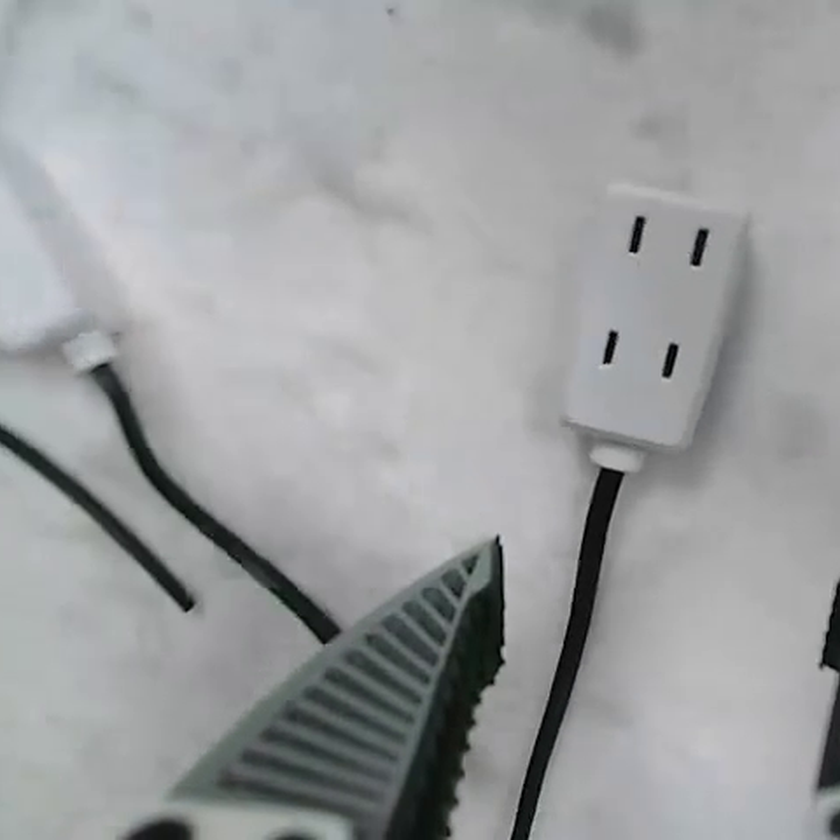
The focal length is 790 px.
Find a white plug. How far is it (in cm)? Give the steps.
Location: (664, 254)
Edge pixels: (615, 467), (676, 196)
Apparent size = √((676 − 615)² + (467 − 196)²) = 278 px
Actual size ≈ 5.4 cm
Distance from the camera = focal length × actual size ÷ apparent size = 790 × 5.4 ÷ 278 = 15.3 cm
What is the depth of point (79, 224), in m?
0.170
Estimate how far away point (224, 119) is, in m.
0.161
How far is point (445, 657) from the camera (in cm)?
10.2
